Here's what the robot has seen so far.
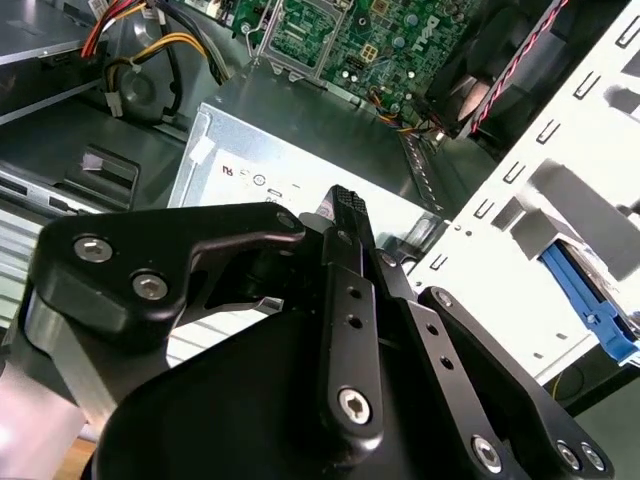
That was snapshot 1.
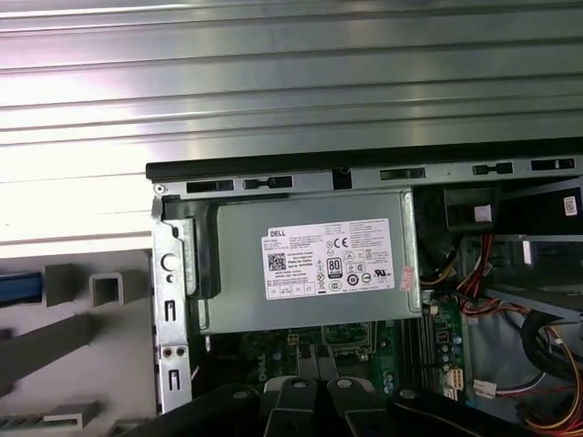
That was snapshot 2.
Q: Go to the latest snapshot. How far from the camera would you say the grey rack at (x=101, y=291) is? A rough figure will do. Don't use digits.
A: thirty-three centimetres
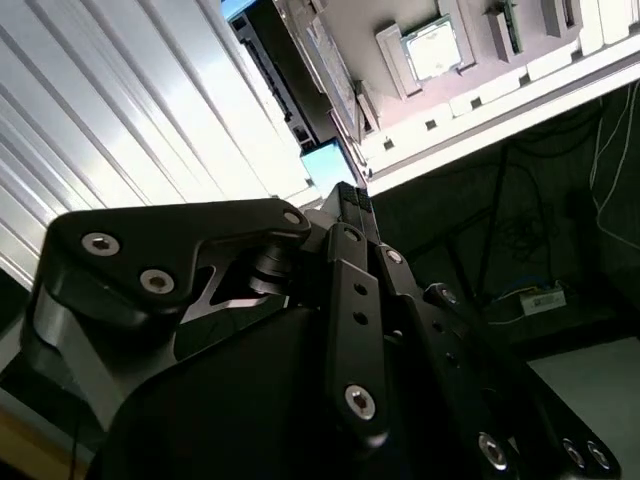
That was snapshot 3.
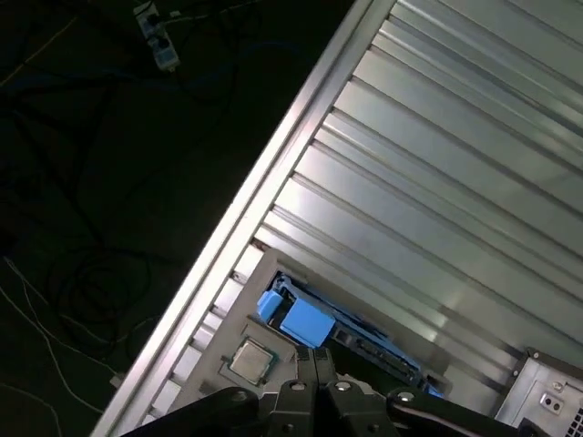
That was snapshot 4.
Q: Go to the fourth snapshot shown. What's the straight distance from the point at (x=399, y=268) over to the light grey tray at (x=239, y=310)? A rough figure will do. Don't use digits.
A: seventeen centimetres
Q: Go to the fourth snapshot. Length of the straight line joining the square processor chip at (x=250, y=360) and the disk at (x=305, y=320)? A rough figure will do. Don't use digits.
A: sixteen centimetres
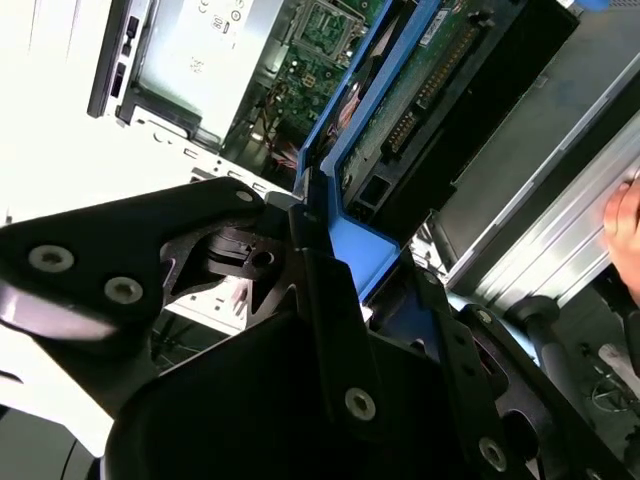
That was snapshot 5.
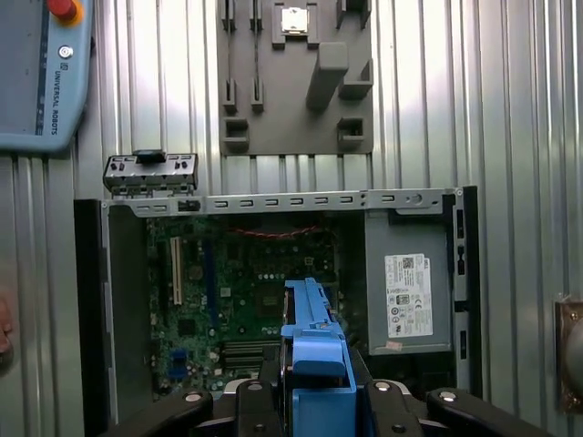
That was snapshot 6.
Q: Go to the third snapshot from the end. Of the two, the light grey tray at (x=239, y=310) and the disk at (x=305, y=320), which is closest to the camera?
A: the disk
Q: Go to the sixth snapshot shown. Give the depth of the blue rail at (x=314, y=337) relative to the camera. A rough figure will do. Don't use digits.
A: thirteen centimetres
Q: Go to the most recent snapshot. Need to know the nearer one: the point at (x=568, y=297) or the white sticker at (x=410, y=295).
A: the white sticker at (x=410, y=295)
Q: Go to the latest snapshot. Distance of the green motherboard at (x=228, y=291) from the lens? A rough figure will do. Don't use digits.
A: forty-seven centimetres
